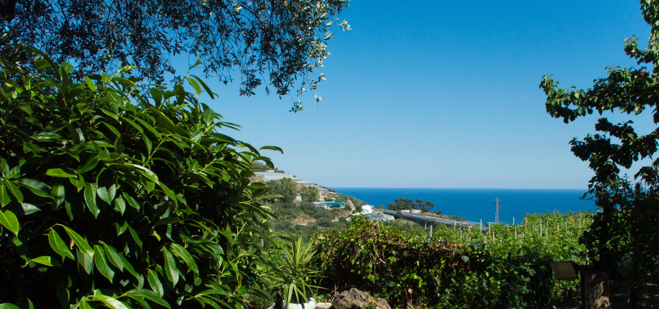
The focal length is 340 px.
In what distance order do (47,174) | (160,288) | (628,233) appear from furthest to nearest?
1. (628,233)
2. (160,288)
3. (47,174)

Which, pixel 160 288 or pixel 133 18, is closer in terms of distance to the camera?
pixel 160 288

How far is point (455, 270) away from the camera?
13.3 feet

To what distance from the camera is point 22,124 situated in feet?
3.11

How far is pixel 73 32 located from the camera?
4113 millimetres

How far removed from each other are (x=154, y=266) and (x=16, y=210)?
412 millimetres

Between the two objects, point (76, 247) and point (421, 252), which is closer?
point (76, 247)

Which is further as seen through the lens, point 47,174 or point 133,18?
point 133,18

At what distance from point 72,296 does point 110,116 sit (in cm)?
54

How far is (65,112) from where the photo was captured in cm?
101

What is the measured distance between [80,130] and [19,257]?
389 millimetres

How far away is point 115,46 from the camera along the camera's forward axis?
421 cm

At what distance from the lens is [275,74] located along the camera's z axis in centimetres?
463

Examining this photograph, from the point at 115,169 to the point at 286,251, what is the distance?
3.62m

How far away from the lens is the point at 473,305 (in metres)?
3.85

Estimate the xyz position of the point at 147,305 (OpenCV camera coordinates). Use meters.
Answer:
(-0.51, 0.42, 0.95)

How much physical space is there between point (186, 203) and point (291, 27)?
12.7 ft

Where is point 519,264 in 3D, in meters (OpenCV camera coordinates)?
(2.16, 1.25, 3.86)

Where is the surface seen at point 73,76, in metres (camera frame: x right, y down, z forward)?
(-2.38, -0.72, 3.15)

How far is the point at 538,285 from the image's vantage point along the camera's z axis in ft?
12.7

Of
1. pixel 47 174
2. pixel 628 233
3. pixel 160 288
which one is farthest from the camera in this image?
pixel 628 233

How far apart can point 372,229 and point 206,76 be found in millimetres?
3215

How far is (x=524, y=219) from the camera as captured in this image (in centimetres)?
1147
